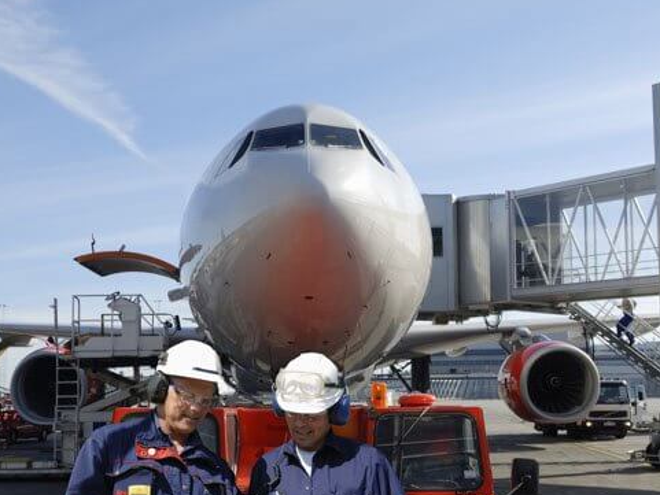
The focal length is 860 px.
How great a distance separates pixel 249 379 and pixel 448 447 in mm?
3580

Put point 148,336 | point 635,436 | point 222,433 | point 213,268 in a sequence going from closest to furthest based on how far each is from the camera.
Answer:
point 222,433
point 213,268
point 148,336
point 635,436

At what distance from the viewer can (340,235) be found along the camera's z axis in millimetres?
5324

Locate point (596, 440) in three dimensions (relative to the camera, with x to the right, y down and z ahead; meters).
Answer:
(6.72, 4.91, 21.89)

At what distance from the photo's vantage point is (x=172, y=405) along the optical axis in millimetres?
2780

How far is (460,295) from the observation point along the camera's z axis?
51.9 ft

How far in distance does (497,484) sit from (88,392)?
6.20m

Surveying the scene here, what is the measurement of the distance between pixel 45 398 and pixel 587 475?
8663mm

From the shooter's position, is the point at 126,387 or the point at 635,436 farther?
the point at 635,436

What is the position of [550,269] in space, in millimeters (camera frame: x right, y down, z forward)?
(4013, 410, 15863)

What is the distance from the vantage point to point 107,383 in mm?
12683

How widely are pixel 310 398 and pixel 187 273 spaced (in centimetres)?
458

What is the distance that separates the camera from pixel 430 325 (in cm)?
1526

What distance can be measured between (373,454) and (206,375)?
2.05 feet

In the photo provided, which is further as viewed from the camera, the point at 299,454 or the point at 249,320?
the point at 249,320

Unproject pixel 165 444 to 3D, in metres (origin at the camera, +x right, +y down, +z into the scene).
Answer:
(-0.54, 0.65, 2.76)

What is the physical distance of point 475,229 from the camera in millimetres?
16132

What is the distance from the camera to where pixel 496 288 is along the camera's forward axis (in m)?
16.0

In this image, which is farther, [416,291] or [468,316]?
[468,316]

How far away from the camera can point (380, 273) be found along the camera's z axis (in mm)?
5677

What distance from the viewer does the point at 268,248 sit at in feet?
17.7

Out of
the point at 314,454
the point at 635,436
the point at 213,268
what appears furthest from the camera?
the point at 635,436

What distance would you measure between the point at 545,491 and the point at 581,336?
9926 millimetres
